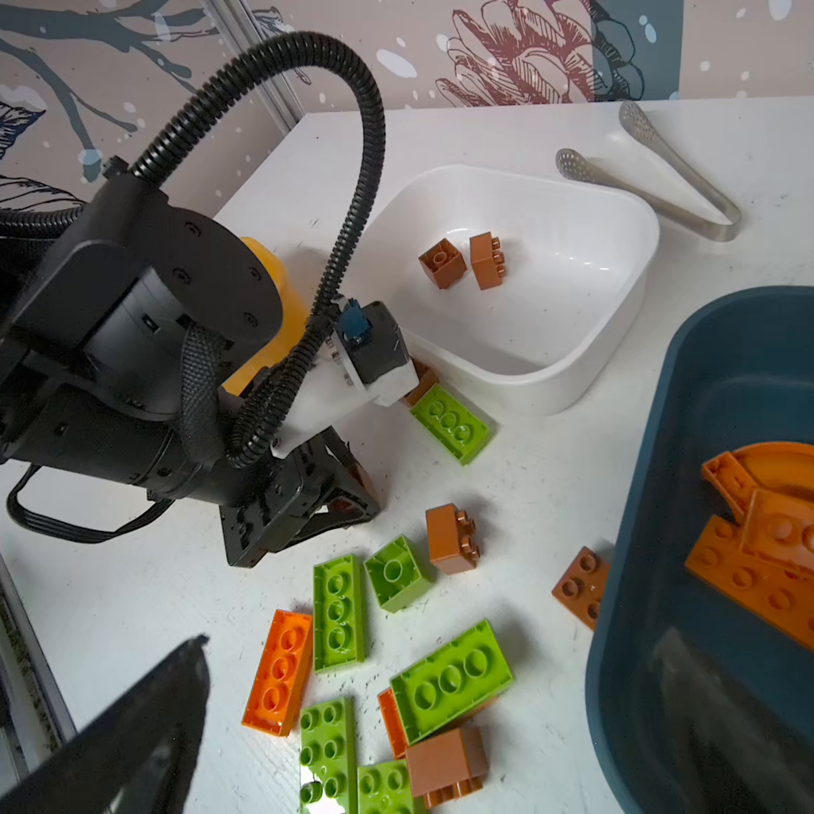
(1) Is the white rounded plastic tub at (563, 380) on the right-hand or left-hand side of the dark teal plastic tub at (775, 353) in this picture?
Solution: left
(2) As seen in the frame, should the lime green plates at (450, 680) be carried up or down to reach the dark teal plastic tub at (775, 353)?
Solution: up
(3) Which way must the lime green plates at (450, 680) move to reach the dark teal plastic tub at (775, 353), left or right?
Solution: right
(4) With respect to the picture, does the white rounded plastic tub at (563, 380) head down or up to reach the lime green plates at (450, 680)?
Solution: down
